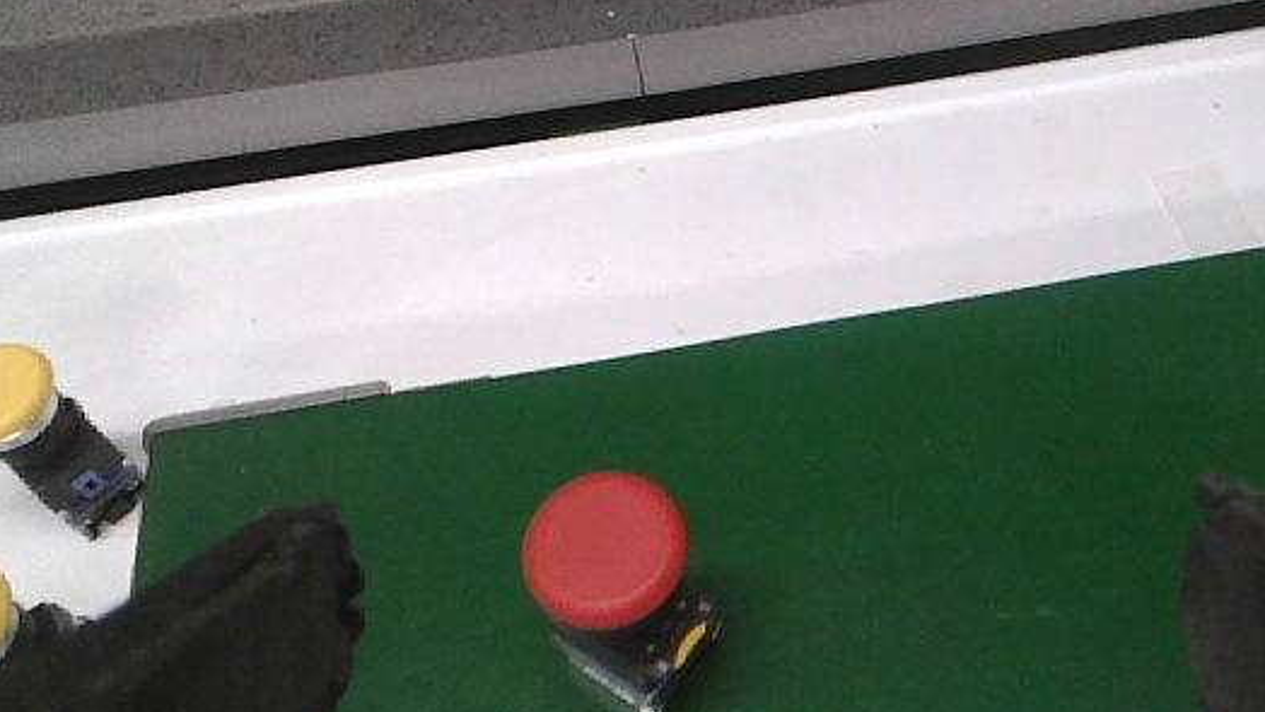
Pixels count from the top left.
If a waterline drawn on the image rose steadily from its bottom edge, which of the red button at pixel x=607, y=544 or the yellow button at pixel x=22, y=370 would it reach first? The red button.
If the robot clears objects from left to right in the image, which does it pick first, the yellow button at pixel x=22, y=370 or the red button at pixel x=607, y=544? The yellow button.
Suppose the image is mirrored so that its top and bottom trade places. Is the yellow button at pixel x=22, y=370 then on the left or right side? Left.
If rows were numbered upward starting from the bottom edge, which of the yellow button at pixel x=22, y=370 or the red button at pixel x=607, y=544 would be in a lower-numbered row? The red button.
